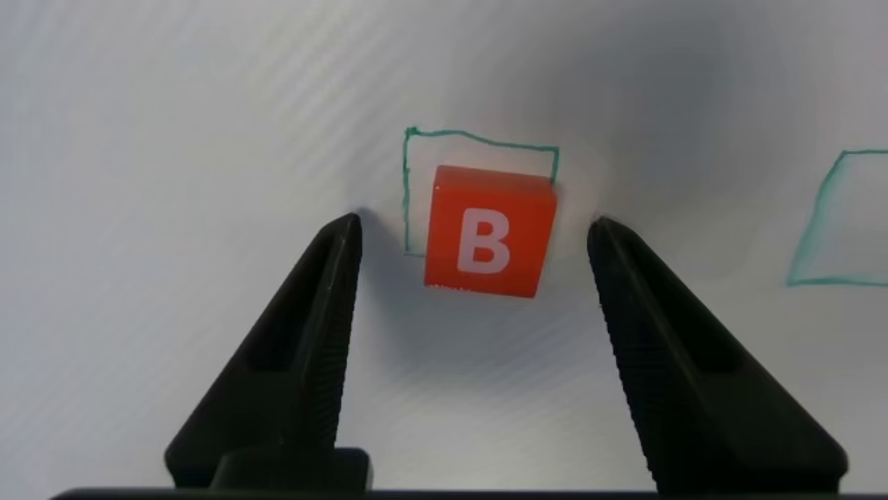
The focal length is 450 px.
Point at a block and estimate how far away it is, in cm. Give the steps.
Position in the image: (491, 221)
Edge pixels: (482, 292), (497, 172)
Span in pixels = sqrt((497 - 482)**2 + (292 - 172)**2) = 121 px
Actual span ~ 3.1 cm
Distance = focal length * actual span / span in pixels = 450 * 3.1 / 121 = 11.5 cm
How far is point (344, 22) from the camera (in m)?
0.105
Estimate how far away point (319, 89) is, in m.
0.112
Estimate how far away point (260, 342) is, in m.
0.088
